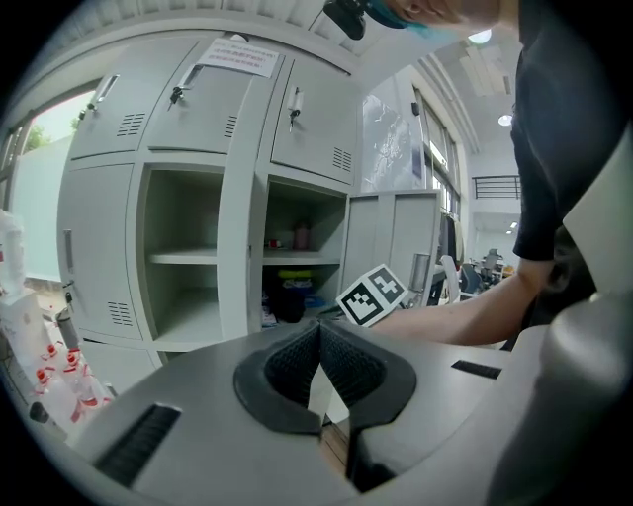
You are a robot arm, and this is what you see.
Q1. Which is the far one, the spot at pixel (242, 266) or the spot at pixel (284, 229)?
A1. the spot at pixel (284, 229)

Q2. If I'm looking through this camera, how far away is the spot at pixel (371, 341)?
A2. ~0.076 m

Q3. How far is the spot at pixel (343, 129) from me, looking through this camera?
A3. ~0.396 m

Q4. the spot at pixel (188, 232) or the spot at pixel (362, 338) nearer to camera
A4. the spot at pixel (362, 338)

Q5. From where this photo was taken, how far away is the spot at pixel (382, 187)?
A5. ~0.606 m

